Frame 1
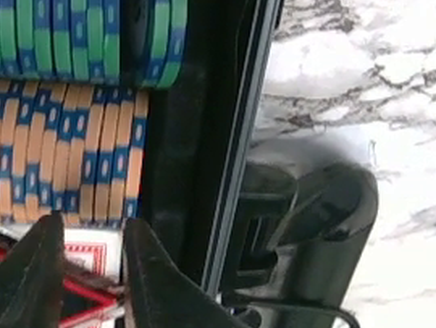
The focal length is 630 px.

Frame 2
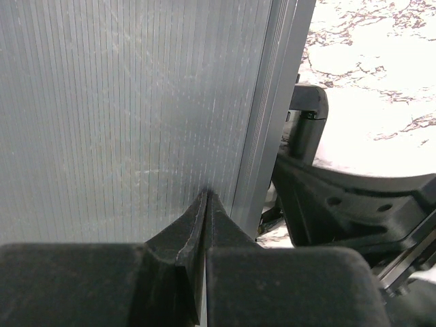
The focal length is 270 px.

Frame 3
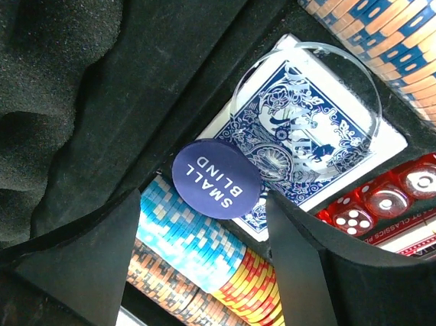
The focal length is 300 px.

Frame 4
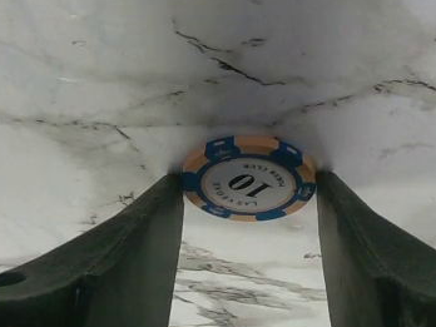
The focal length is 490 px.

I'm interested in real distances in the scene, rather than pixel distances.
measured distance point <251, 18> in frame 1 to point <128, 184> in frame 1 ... 5 centimeters
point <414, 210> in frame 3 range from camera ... 14 centimeters
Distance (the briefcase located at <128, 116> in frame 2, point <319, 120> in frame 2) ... 15 centimeters
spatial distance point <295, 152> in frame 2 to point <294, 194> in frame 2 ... 4 centimeters
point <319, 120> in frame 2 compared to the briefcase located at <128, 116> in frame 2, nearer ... the briefcase located at <128, 116> in frame 2
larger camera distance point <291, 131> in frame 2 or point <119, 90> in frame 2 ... point <291, 131> in frame 2
